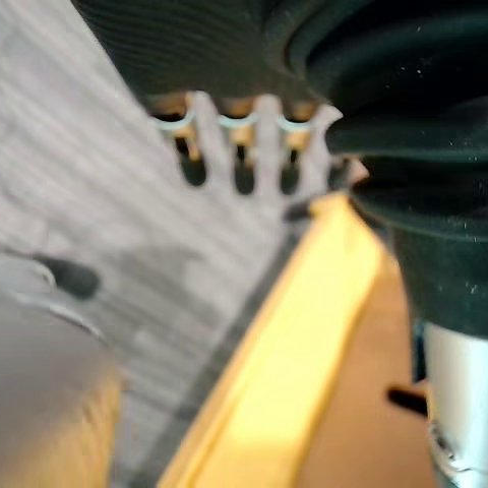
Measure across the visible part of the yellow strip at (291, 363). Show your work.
Real size ≈ 15.9 cm
Endpoints: (245, 338), (331, 386)
Apparent size = √((331 - 245)² + (386 - 338)²) = 98 px
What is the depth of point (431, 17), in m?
0.04
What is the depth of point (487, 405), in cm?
5.7
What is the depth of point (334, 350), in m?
0.50
